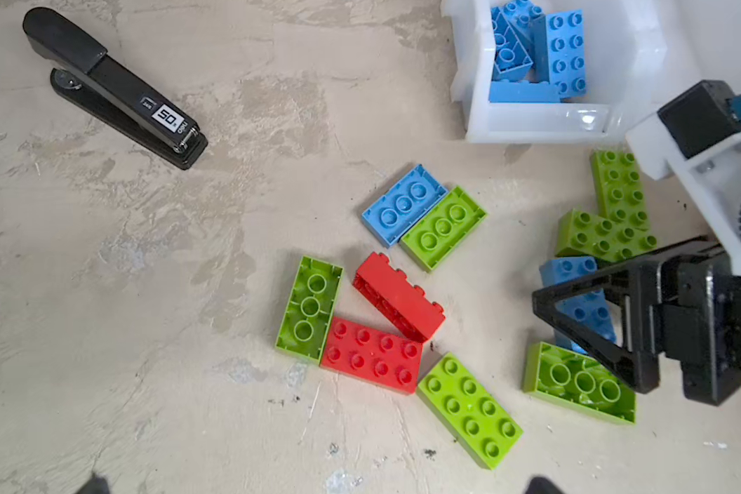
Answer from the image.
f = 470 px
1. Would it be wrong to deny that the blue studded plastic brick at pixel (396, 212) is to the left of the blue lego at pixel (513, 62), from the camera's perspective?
Yes
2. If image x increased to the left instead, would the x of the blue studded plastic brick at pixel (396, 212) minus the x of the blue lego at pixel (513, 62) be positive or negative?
Positive
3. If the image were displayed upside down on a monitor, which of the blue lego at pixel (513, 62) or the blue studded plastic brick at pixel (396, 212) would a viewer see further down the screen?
The blue lego
